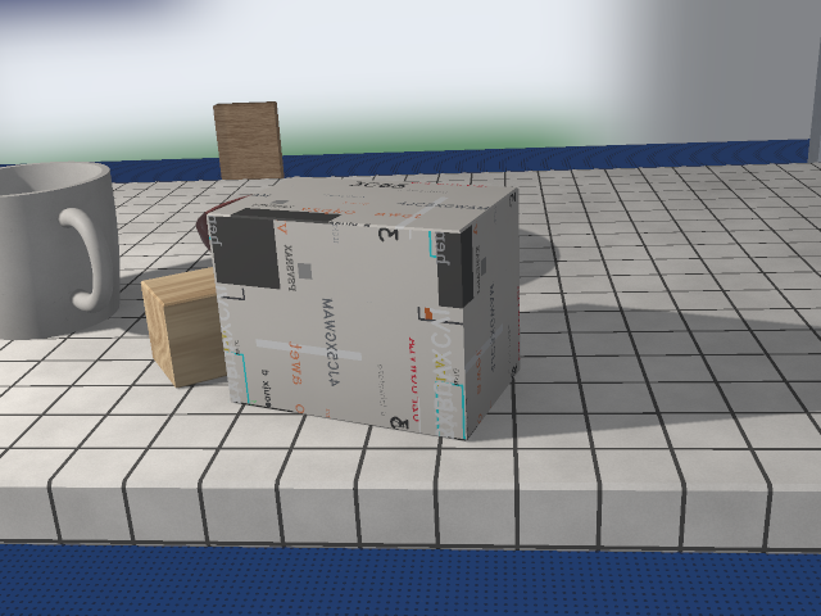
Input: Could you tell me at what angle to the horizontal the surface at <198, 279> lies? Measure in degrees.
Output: 0
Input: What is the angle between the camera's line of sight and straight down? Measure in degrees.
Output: 70
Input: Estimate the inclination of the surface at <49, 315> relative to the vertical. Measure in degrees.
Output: 9
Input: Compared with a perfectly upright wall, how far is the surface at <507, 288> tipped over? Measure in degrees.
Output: 0
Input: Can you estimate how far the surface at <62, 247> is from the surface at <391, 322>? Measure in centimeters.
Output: 21.9
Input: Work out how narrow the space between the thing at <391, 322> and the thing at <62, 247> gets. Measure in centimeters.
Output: 9.3
